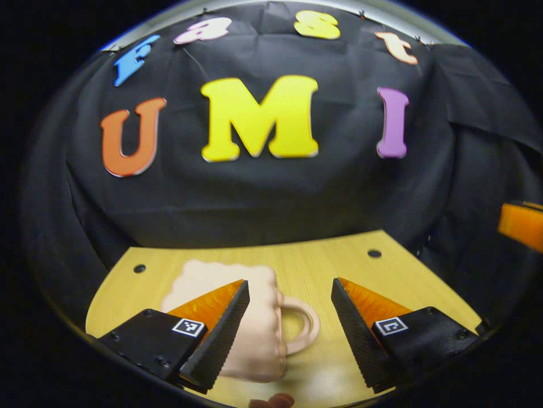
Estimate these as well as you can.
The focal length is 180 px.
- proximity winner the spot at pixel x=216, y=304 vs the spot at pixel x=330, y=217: The spot at pixel x=216, y=304.
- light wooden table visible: 1.
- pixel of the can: Not visible.
